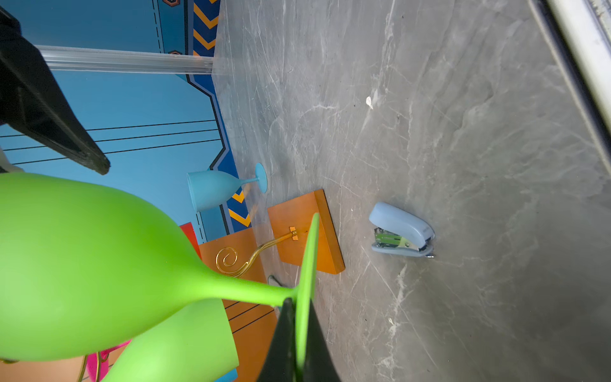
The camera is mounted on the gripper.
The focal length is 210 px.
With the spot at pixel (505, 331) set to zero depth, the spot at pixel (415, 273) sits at 2.3 inches.
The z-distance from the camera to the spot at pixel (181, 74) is 30.8 inches.
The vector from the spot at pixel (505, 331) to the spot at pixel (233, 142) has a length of 27.6 inches.
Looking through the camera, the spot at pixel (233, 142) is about 27.8 inches away.
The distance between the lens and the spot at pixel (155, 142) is 27.4 inches.
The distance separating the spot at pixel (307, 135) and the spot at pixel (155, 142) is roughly 23.6 inches.
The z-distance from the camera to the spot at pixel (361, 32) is 8.8 inches.
